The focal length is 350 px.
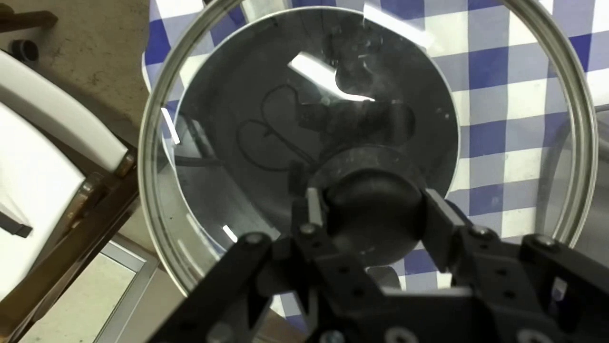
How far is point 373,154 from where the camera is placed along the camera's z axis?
6.48 inches

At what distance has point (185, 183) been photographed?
0.209m

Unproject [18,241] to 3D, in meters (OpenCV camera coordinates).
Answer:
(-0.514, 0.124, 0.627)

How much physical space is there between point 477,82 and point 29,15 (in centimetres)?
109.6

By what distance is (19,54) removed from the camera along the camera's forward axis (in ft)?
3.209

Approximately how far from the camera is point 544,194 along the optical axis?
43.2 centimetres

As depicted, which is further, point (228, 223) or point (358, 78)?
point (228, 223)

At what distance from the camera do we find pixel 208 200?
0.211m

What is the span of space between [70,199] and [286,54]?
55.9 cm

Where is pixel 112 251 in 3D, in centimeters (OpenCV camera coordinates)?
(-73.6, 30.1, 133.1)

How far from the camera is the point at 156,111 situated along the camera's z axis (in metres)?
0.196

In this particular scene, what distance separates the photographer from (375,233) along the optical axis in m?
0.155

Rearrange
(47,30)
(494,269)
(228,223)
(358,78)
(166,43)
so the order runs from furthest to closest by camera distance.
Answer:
(47,30)
(166,43)
(228,223)
(358,78)
(494,269)

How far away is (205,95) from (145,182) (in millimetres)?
63

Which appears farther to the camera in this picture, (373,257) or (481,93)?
(481,93)

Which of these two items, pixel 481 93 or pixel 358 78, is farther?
pixel 481 93

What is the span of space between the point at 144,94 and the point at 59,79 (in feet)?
0.828

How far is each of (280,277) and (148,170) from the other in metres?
0.127

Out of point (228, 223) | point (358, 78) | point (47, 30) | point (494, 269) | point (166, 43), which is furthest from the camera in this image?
point (47, 30)

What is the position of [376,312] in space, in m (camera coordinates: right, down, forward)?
(0.016, 0.032, 0.080)

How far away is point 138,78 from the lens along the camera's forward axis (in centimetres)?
106.6

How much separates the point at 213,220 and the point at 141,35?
1002mm

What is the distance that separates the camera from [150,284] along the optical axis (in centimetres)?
117.1
